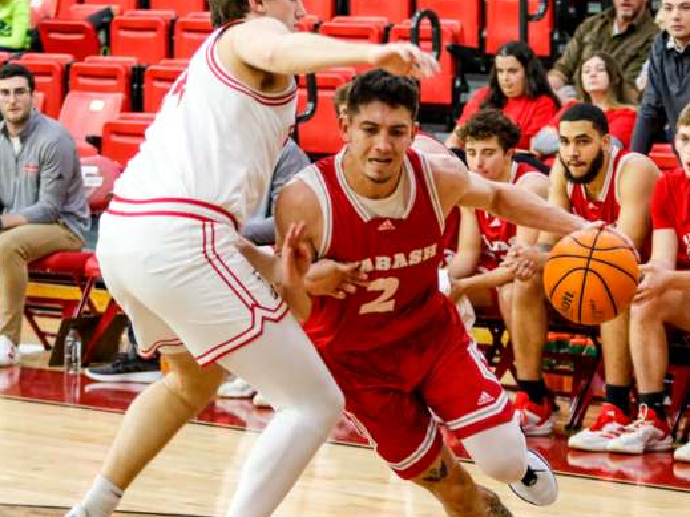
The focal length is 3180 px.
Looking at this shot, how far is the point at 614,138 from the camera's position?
14.4 meters

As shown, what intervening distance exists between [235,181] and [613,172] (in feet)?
18.6

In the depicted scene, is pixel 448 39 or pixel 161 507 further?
pixel 448 39

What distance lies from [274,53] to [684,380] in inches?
265

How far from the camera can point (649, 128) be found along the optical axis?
544 inches

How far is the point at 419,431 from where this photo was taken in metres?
7.81

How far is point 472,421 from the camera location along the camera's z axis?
25.4 feet

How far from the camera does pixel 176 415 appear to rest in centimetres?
758

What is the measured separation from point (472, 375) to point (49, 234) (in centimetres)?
834

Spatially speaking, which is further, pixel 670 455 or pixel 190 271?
pixel 670 455

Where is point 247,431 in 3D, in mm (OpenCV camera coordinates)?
(-389, 694, 12745)

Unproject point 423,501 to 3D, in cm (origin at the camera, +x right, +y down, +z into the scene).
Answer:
(25, 79, 1030)

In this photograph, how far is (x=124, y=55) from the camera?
890 inches

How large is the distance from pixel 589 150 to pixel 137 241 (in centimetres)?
545

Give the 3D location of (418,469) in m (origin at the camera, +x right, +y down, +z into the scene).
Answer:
(0.18, 0.52, 7.79)

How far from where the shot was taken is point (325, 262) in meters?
7.36

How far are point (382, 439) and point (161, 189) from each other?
1127 mm

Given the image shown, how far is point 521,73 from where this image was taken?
15.4 meters

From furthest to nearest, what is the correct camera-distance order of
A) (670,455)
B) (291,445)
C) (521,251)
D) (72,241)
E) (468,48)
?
(468,48), (72,241), (670,455), (521,251), (291,445)

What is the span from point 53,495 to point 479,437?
8.24 feet

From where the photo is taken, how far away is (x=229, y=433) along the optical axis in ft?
41.4

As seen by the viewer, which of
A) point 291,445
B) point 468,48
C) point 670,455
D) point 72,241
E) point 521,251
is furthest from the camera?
point 468,48

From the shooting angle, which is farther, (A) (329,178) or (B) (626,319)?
(B) (626,319)
